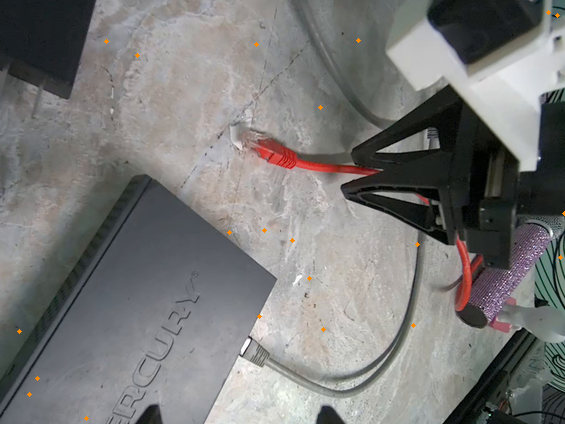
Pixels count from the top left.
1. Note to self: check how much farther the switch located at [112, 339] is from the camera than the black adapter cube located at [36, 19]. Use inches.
Just about 0.8 inches.
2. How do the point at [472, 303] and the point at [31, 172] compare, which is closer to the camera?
The point at [31, 172] is closest.
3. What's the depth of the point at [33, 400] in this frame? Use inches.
Maybe 4.6 inches.
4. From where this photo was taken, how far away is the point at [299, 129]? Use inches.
Around 9.6 inches.
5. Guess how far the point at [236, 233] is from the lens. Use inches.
Approximately 8.3 inches.
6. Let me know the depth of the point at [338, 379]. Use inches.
Around 11.3 inches.
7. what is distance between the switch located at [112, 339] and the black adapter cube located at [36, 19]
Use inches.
5.1 inches or so.
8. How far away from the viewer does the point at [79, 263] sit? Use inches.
The depth is 5.5 inches.
